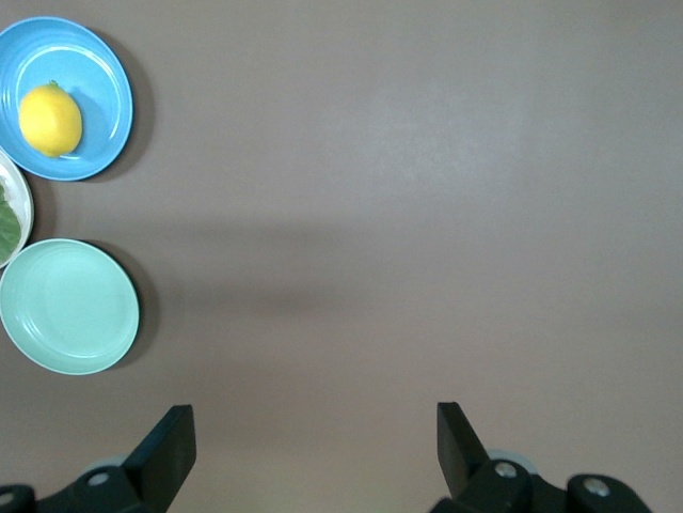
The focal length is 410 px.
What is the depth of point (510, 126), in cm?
53.4
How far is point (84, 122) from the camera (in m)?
0.55
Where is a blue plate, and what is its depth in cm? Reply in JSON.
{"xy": [44, 48], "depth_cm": 52.8}
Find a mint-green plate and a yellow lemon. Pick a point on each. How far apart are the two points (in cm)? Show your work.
Mint-green plate: pixel (69, 309), depth: about 59.6 cm
Yellow lemon: pixel (50, 123), depth: about 49.6 cm
Difference across the image: about 24.2 cm
Depth difference = 59.6 - 49.6 = 10.0 cm
Total distance = sqrt(difference across the image^2 + depth difference^2) = sqrt(24.2^2 + 10.0^2) = 26.2 cm
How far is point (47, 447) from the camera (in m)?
0.65
